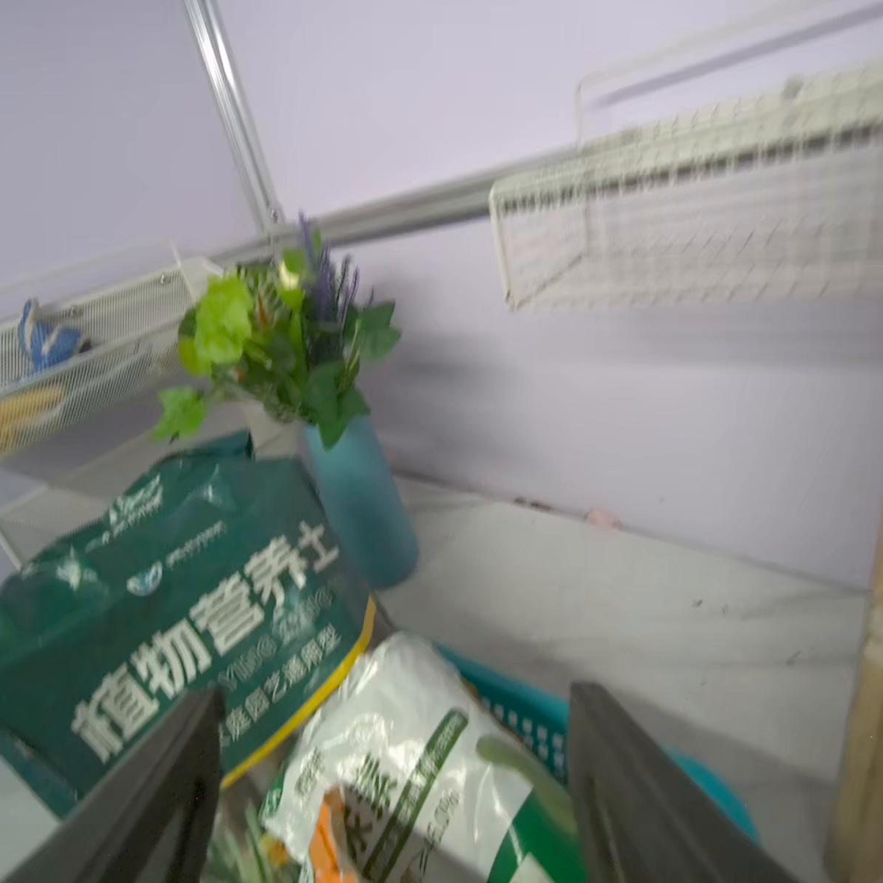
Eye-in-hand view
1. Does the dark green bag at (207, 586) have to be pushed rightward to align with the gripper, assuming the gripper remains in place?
yes
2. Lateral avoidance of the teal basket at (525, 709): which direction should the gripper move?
left
